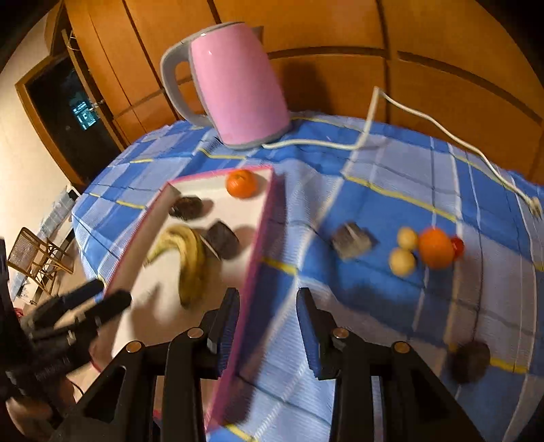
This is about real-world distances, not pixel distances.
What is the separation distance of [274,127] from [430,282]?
1.083 ft

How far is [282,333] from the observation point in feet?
0.54

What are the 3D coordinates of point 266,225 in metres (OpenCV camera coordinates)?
(-0.002, -0.012, 0.221)

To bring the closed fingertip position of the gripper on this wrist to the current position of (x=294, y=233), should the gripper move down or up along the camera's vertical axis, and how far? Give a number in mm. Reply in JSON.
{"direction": "up", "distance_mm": 40}

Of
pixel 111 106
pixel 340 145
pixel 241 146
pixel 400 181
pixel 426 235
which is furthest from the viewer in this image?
pixel 111 106

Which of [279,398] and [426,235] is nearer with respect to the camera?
[279,398]

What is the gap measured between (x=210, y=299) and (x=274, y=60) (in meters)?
0.50

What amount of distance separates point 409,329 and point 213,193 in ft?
0.98

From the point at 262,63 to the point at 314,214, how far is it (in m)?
0.27

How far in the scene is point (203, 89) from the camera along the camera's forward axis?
0.912 feet

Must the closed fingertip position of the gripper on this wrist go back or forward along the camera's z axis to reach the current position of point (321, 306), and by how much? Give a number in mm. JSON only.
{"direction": "forward", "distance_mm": 21}

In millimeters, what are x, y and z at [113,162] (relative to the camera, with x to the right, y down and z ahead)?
(-677, -327, 684)

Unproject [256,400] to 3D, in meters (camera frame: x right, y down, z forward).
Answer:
(-0.009, 0.131, 0.130)

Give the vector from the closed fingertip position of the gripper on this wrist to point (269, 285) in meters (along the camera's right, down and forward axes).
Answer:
(0.000, 0.009, 0.064)

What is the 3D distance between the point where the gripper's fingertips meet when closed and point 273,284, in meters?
0.07

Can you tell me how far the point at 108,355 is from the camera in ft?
0.57

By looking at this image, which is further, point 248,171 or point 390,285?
point 248,171

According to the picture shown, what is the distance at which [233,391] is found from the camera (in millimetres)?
138

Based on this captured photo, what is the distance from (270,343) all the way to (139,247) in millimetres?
223

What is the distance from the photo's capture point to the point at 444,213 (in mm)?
191

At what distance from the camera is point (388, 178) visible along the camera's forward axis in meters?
0.24

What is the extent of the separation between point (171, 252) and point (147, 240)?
0.189 ft

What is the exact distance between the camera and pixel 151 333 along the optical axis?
0.607ft

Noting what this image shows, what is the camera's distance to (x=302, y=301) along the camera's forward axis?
0.10 metres

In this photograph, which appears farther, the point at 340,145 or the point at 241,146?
the point at 241,146

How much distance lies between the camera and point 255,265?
196 millimetres

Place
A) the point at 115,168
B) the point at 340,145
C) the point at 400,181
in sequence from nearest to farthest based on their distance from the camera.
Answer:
the point at 400,181
the point at 340,145
the point at 115,168
